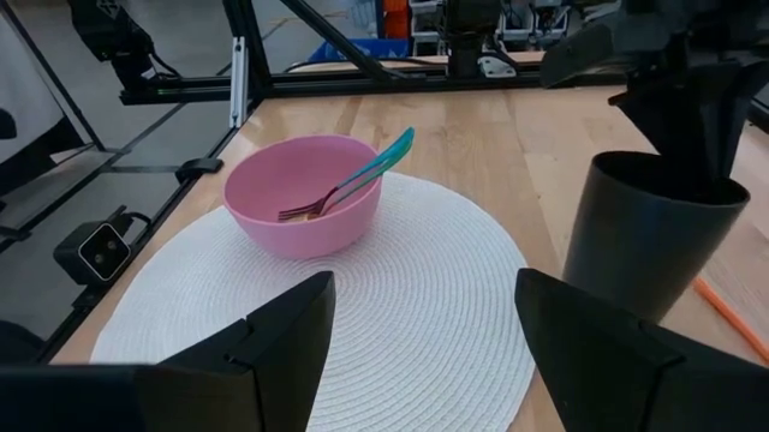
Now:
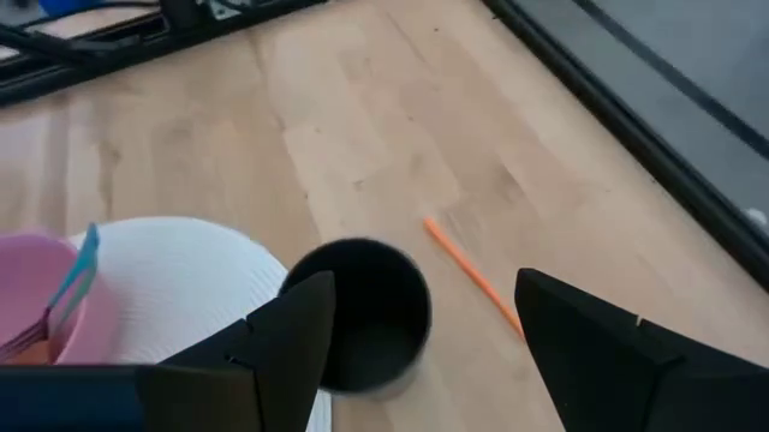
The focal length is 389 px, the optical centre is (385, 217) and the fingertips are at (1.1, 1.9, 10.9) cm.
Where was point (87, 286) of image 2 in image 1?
[371, 179]
